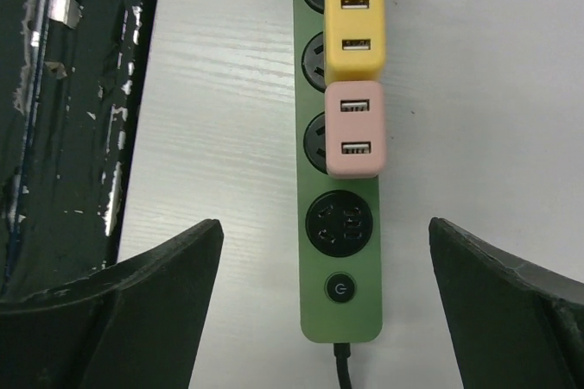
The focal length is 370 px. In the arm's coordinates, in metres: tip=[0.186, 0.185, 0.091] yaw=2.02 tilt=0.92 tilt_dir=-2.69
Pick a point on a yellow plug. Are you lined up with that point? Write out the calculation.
Yellow plug: pixel (355, 28)
Spot straight below the gripper: (324, 217)
Gap right in the picture: about 0.014 m
Gap up in the picture: about 0.083 m
Picture right, in the arm's axes = (cos(yaw), sin(yaw)) = (cos(2.02), sin(2.02)) = (-0.434, 0.901)
Picture up, in the arm's axes = (-sin(yaw), cos(yaw)) = (-0.901, -0.434)
Move = gap right * picture right + gap up * picture up = 0.014 * (-0.434, 0.901) + 0.083 * (-0.901, -0.434) = (-0.081, -0.023) m
Target = tip + move = (0.186, 0.185) + (-0.081, -0.023) = (0.105, 0.162) m
Distance to move = sqrt((-0.081)^2 + (-0.023)^2) = 0.084 m
Lined up (within 0.02 m)? 0.084 >= 0.02, so no
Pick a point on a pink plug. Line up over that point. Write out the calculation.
Pink plug: pixel (355, 128)
Spot straight below the gripper: (324, 217)
Gap right in the picture: about 0.013 m
Gap up in the picture: about 0.039 m
Picture right, in the arm's axes = (cos(yaw), sin(yaw)) = (cos(2.02), sin(2.02)) = (-0.434, 0.901)
Picture up, in the arm's axes = (-sin(yaw), cos(yaw)) = (-0.901, -0.434)
Move = gap right * picture right + gap up * picture up = 0.013 * (-0.434, 0.901) + 0.039 * (-0.901, -0.434) = (-0.041, -0.005) m
Target = tip + move = (0.186, 0.185) + (-0.041, -0.005) = (0.145, 0.180) m
Distance to move = sqrt((-0.041)^2 + (-0.005)^2) = 0.041 m
Lined up to begin with (within 0.02 m)? 0.041 >= 0.02, so no
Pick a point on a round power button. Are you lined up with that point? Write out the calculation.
Round power button: pixel (339, 288)
Spot straight below the gripper: (324, 217)
Gap right in the picture: about 0.008 m
Gap up in the picture: about -0.039 m
Picture right, in the arm's axes = (cos(yaw), sin(yaw)) = (cos(2.02), sin(2.02)) = (-0.434, 0.901)
Picture up, in the arm's axes = (-sin(yaw), cos(yaw)) = (-0.901, -0.434)
Move = gap right * picture right + gap up * picture up = 0.008 * (-0.434, 0.901) + (-0.039) * (-0.901, -0.434) = (0.032, 0.024) m
Target = tip + move = (0.186, 0.185) + (0.032, 0.024) = (0.218, 0.209) m
Distance to move = sqrt(0.032^2 + 0.024^2) = 0.040 m
Lined up (within 0.02 m)? 0.040 >= 0.02, so no
